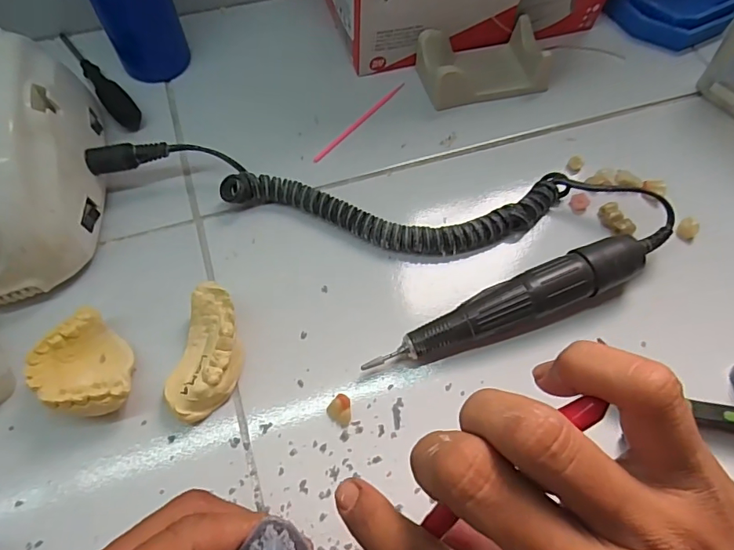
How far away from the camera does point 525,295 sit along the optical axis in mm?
268

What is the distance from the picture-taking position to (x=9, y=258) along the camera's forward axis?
25.8 centimetres

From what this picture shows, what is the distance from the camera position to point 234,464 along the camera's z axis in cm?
25.4

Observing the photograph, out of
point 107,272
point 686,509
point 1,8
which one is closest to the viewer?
point 686,509

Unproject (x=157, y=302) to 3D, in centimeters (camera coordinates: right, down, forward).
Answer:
(-12.4, 1.6, 28.9)

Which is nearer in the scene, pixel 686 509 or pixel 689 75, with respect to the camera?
pixel 686 509

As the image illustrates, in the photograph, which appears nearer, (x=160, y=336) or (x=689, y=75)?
(x=160, y=336)

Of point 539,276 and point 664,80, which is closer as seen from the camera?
point 539,276

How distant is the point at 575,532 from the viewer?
5.55 inches

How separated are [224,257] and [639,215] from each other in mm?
270

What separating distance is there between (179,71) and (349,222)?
0.18 metres

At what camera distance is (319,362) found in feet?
0.91

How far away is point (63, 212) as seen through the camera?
0.27 meters

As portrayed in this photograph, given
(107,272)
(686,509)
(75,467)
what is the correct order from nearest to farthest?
(686,509) < (75,467) < (107,272)

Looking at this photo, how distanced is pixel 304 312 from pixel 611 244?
7.27 inches

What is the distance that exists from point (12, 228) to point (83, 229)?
0.04 meters

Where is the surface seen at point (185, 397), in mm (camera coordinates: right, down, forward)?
(-94, 63, 253)

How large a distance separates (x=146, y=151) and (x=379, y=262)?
6.20 inches

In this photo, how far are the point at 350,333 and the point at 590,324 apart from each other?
0.463ft

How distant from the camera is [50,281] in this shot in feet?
0.91

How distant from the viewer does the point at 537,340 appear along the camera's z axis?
0.948 feet

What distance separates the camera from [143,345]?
0.28 m

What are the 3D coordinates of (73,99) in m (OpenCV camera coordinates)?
(-0.178, -0.106, 0.298)
